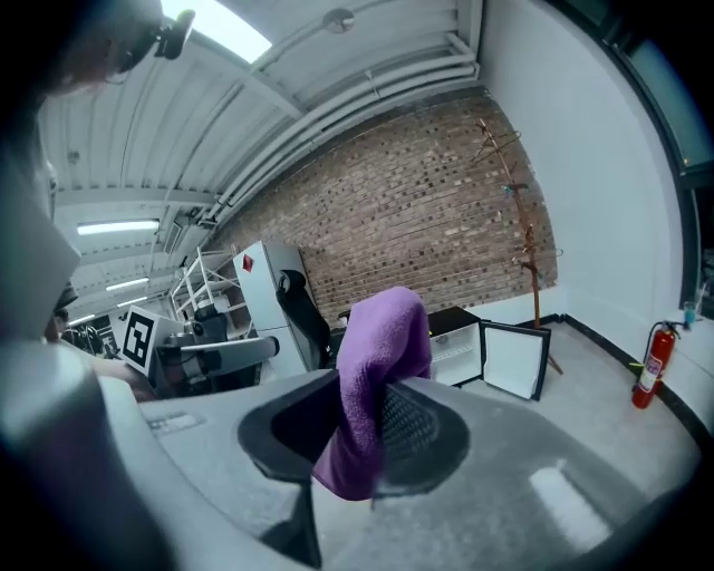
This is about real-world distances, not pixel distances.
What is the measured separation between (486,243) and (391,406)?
1672mm

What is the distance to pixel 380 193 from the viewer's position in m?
1.484

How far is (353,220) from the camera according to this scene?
5.381ft

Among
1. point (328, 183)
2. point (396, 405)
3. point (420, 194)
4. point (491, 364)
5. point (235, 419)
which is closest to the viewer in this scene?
point (235, 419)

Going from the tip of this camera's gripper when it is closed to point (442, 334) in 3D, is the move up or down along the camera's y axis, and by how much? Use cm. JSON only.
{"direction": "down", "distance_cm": 22.5}

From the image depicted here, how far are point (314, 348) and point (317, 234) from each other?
4.189ft

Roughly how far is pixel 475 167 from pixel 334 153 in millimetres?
1424

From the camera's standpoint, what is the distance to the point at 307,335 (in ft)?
3.305

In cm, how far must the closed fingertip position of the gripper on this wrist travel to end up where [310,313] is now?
118.2

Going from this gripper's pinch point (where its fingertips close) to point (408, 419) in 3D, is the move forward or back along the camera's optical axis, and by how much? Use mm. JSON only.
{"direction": "back", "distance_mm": 39}

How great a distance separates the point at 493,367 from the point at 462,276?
32.85 inches

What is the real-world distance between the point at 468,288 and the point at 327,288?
146.6 cm

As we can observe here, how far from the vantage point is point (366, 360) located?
3.31 inches

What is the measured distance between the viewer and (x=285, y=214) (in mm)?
1913

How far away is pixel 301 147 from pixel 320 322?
6.041ft

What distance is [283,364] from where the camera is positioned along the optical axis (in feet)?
5.310

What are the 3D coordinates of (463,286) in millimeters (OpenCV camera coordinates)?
(955, -11, 1407)

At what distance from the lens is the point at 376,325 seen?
9.8 cm

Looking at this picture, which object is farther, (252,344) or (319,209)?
(319,209)

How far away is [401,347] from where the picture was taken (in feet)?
0.302

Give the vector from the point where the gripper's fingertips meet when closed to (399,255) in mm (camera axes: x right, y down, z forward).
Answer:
(391, -351, 1454)

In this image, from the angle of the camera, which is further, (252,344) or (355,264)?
(355,264)

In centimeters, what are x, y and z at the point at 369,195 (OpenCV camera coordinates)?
(10.0, -89.6, 152.6)

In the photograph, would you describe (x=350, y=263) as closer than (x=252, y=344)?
No

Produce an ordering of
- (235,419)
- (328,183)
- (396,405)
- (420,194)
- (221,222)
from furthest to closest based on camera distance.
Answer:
(221,222) > (328,183) > (420,194) > (396,405) > (235,419)

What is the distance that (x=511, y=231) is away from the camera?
114.5 cm

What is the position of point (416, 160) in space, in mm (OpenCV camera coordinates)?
(526, -1176, 1295)
